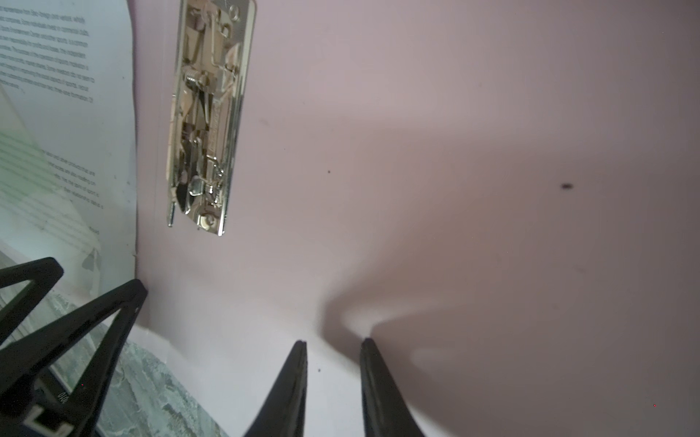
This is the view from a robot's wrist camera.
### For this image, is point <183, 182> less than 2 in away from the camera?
No.

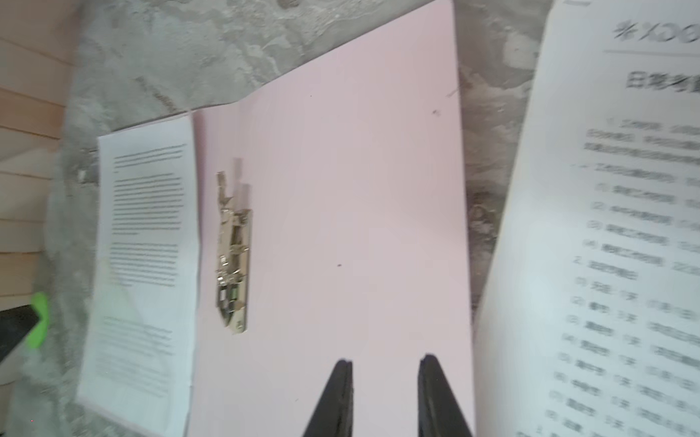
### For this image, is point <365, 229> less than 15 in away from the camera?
Yes.

